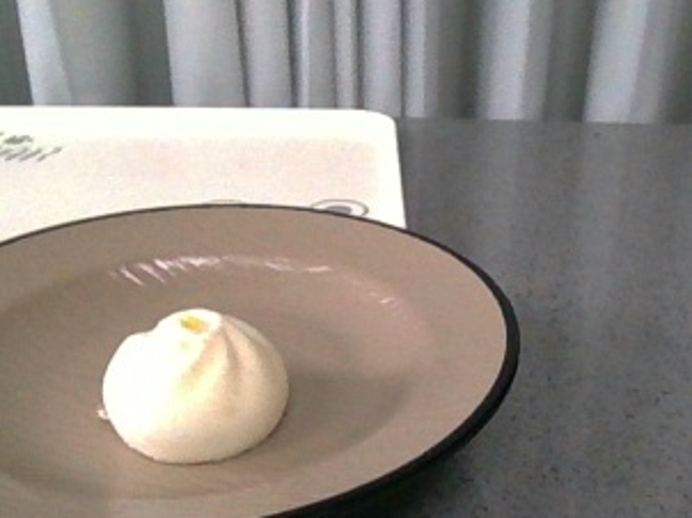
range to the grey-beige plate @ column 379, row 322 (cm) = 35
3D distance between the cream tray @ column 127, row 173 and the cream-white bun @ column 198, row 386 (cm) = 37
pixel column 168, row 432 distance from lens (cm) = 27
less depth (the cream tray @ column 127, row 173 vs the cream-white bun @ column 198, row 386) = cream-white bun
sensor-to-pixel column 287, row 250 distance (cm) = 39
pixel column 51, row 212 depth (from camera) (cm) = 55
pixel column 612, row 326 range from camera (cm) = 41
